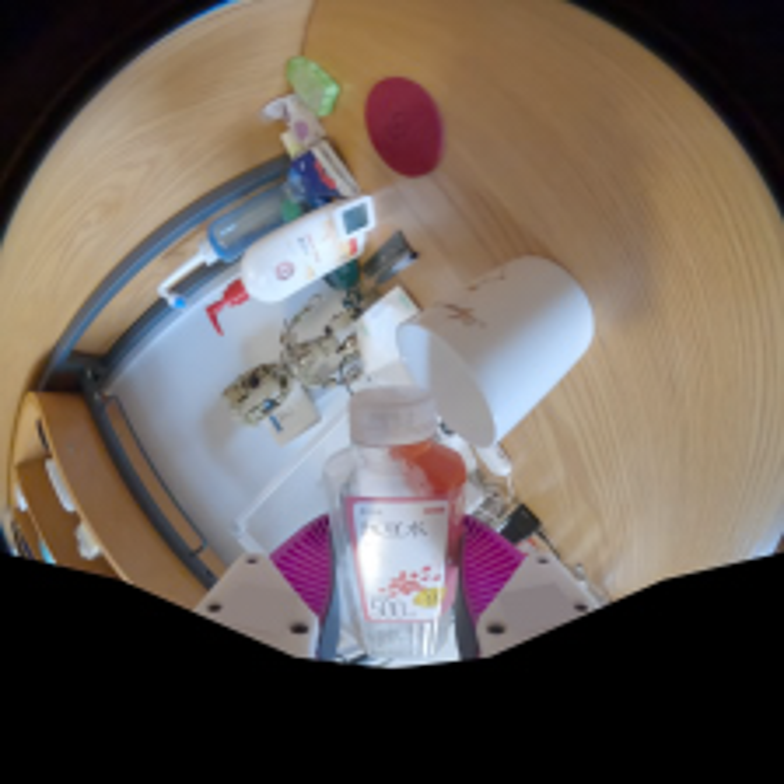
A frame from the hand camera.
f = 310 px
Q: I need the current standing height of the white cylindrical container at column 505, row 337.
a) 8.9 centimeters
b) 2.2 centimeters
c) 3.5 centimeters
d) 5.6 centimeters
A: a) 8.9 centimeters
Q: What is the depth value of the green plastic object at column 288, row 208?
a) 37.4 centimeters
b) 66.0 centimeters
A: a) 37.4 centimeters
